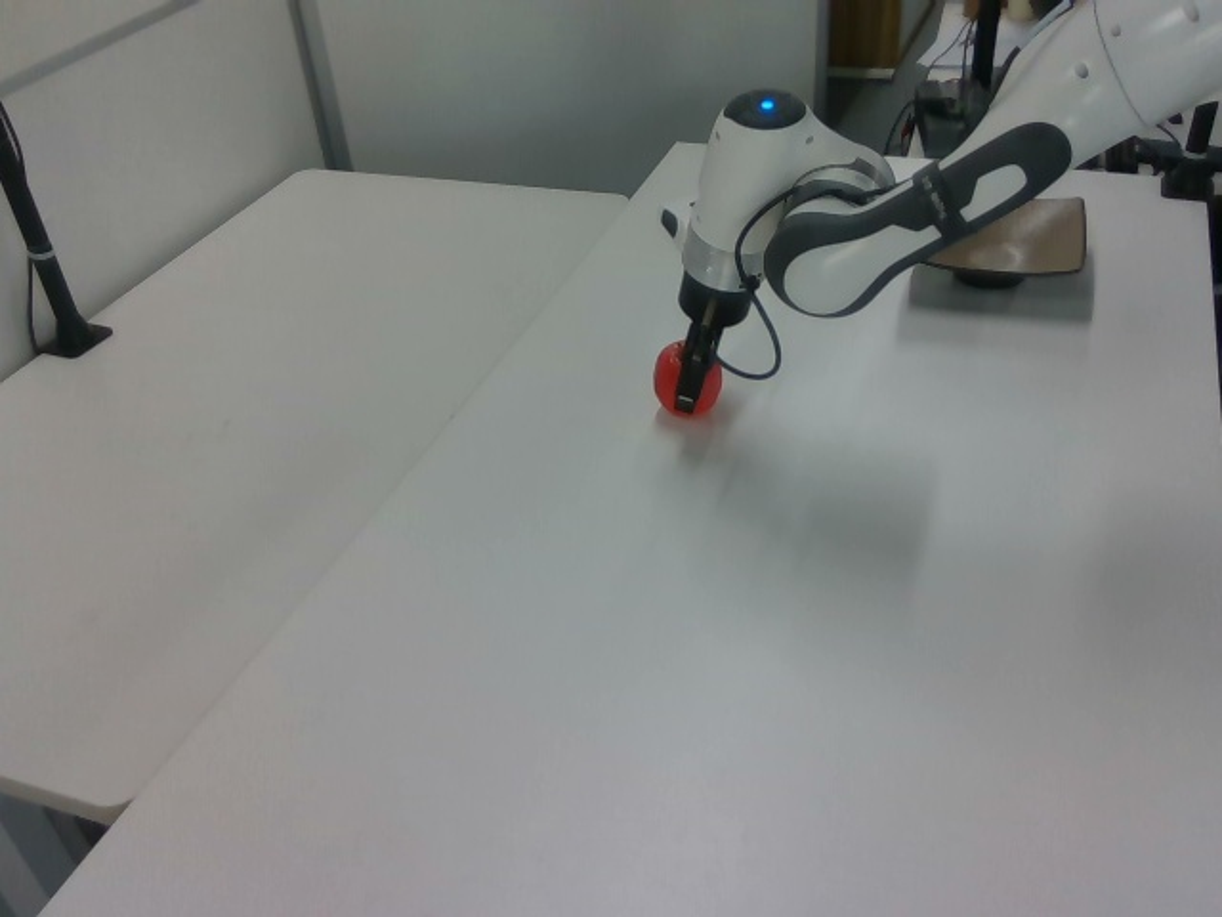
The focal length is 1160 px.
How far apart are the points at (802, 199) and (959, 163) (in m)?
0.14
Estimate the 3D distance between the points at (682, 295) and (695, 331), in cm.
3.9
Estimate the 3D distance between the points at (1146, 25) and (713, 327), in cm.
46.7
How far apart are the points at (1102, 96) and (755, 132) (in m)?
0.28
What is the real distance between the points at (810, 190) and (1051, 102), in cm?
20.9
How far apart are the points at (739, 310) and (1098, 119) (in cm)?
38.1
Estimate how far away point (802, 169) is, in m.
1.04
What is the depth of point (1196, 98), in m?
0.88
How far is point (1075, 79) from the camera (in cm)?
88.1
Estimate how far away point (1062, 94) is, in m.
0.89
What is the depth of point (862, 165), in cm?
103.3
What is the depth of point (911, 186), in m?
0.94
